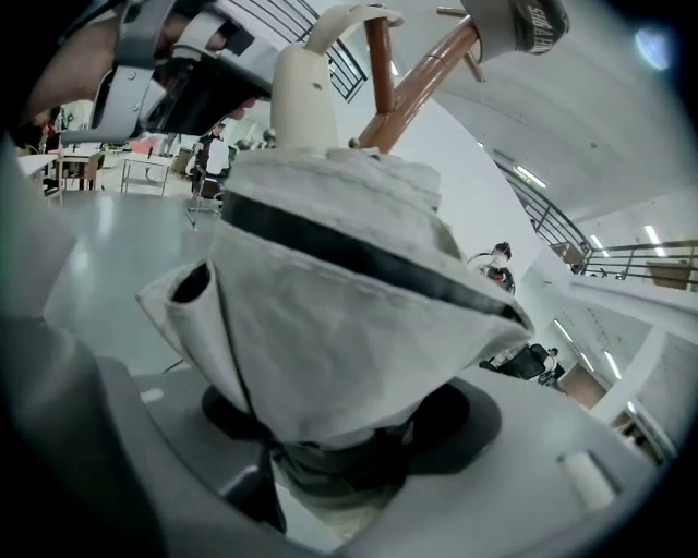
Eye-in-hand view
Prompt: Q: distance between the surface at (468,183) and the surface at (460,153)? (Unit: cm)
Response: about 43.6 cm

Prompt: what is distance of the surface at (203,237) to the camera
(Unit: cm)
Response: about 148.9 cm

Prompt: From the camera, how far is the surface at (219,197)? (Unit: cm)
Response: about 159.7 cm

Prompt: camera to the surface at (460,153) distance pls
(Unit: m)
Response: about 1.589 m

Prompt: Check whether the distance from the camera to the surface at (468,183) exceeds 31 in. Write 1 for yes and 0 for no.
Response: 1

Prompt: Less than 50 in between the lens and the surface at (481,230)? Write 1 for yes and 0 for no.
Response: 0

